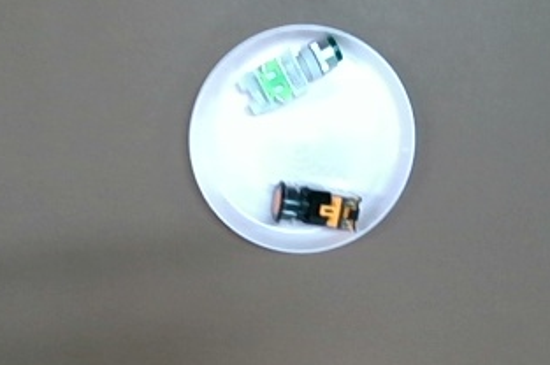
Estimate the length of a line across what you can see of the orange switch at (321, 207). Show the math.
Real size ≈ 7.1 cm
Edge pixels: (273, 202), (359, 211)
Size in pixels = √((359 − 273)² + (211 − 202)²) = 86 px
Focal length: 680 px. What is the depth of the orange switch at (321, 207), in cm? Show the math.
Distance from the camera = focal length × real size / size in pixels = 680 × 7.1 / 86 = 56.1 cm
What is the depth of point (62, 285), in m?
0.597
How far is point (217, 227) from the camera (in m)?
0.587
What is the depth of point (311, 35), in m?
0.546
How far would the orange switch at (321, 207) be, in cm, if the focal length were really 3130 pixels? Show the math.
Distance from the camera = focal length × real size / size in pixels = 3130 × 7.1 / 86 = 258.4 cm
